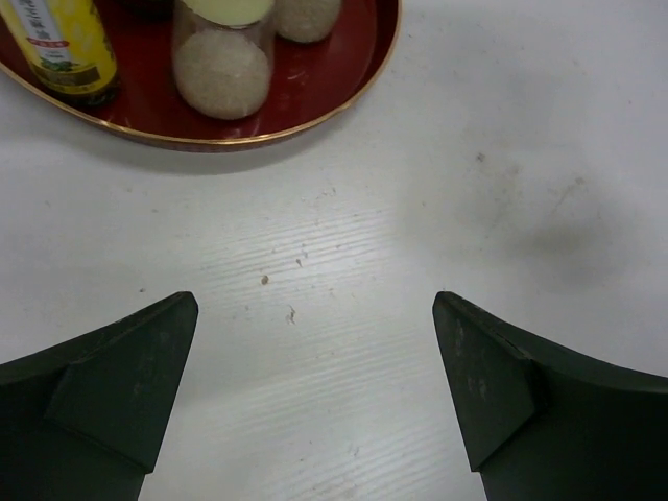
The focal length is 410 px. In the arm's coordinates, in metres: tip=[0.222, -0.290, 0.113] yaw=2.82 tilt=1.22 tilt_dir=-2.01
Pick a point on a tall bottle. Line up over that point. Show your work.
Tall bottle: pixel (61, 39)
Where the gripper would land: (269, 336)
Gap right in the image ≈ -0.117 m
Gap up in the image ≈ 0.132 m
Image right, in the arm's axes = (cos(yaw), sin(yaw)) = (cos(2.82), sin(2.82)) = (-0.949, 0.316)
Image up, in the arm's axes = (-sin(yaw), cos(yaw)) = (-0.316, -0.949)
Move = gap right · image right + gap up · image up = -0.117 · (-0.949, 0.316) + 0.132 · (-0.316, -0.949) = (0.069, -0.162) m
New position = tip + move = (0.222, -0.290) + (0.069, -0.162) = (0.291, -0.452) m
Distance to move = √(0.069² + (-0.162)²) = 0.176 m
Already lined up (within 0.02 m)? 0.176 ≥ 0.02, so no
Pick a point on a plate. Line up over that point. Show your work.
Plate: pixel (320, 78)
Where the gripper would land: (269, 336)
Gap right in the image ≈ 0.028 m
Gap up in the image ≈ 0.187 m
Image right, in the arm's axes = (cos(yaw), sin(yaw)) = (cos(2.82), sin(2.82)) = (-0.949, 0.316)
Image up, in the arm's axes = (-sin(yaw), cos(yaw)) = (-0.316, -0.949)
Move = gap right · image right + gap up · image up = 0.028 · (-0.949, 0.316) + 0.187 · (-0.316, -0.949) = (-0.086, -0.169) m
New position = tip + move = (0.222, -0.290) + (-0.086, -0.169) = (0.136, -0.459) m
Distance to move = √((-0.086)² + (-0.169)²) = 0.190 m
Already lined up (within 0.02 m)? 0.190 ≥ 0.02, so no
